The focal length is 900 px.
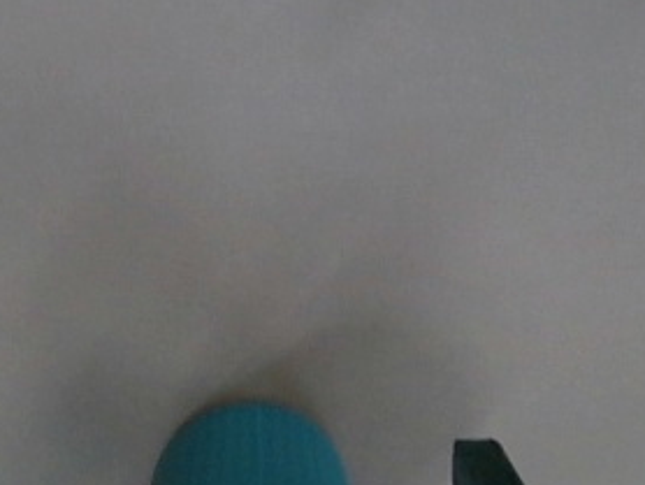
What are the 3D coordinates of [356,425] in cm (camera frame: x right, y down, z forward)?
(1.2, 6.9, 35.8)

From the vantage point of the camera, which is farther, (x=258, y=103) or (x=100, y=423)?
(x=100, y=423)

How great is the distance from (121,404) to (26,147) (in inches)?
4.14

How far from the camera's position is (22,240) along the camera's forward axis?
326 millimetres

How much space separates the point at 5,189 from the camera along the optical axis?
32.0 centimetres

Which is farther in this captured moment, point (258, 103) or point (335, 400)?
point (335, 400)

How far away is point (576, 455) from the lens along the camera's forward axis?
0.369m

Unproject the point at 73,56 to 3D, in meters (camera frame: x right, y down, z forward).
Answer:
(-0.088, -0.065, 0.307)

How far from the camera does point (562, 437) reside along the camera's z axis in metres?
0.366

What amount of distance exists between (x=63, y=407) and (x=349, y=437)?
0.361 ft

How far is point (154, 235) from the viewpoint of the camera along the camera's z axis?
32.9 cm

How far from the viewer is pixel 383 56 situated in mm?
316

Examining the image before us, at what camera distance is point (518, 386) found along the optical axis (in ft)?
1.174

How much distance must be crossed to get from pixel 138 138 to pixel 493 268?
13.9cm

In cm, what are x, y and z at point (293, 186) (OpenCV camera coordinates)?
(-1.1, -2.1, 32.8)

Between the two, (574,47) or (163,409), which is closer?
(574,47)

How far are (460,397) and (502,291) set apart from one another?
4.5 cm

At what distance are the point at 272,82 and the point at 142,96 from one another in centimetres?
4.7

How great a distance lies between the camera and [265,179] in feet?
1.070

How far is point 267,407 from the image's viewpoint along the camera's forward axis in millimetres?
344
